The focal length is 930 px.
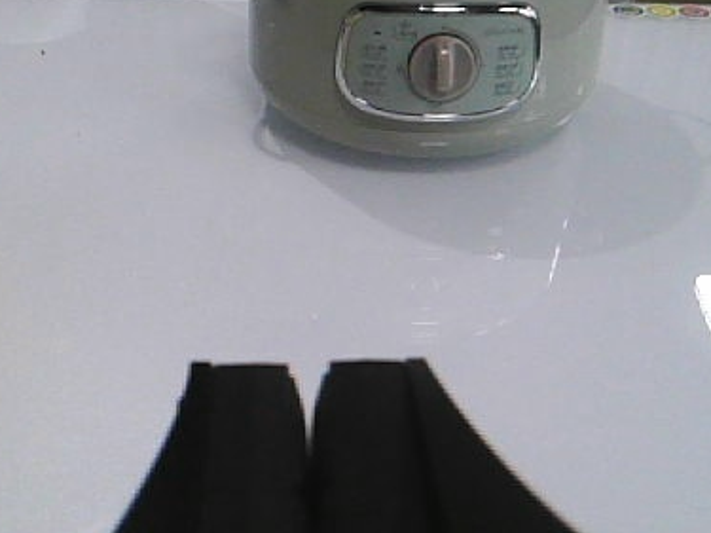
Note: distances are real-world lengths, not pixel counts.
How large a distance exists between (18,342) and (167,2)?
44.1cm

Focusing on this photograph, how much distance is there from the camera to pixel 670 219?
57.8 centimetres

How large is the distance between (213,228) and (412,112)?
13.8cm

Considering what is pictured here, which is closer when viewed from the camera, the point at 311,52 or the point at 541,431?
the point at 541,431

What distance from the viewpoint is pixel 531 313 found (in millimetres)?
500

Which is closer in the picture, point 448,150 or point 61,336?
point 61,336

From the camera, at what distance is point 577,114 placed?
67.8 cm

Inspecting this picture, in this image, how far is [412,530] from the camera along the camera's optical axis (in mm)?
91

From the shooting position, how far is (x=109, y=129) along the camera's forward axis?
0.64 meters

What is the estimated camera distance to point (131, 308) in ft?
1.63

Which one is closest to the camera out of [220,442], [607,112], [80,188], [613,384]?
[220,442]

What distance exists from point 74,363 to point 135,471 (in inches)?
3.05

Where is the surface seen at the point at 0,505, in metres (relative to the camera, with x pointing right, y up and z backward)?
(-0.149, -0.100, -0.396)

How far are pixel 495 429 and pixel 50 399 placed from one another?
0.679 feet

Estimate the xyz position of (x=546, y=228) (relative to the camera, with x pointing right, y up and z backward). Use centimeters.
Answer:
(11.4, 2.3, -56.5)

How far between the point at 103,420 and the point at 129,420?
12 mm

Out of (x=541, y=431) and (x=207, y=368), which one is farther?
(x=541, y=431)

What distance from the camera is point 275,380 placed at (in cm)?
11.3

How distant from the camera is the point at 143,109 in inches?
26.28

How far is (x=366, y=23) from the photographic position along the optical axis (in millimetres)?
535

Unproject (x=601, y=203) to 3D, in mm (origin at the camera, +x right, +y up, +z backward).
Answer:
(152, 39, -588)

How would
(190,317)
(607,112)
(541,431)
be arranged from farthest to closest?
(607,112)
(190,317)
(541,431)

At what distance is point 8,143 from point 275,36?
0.659 ft
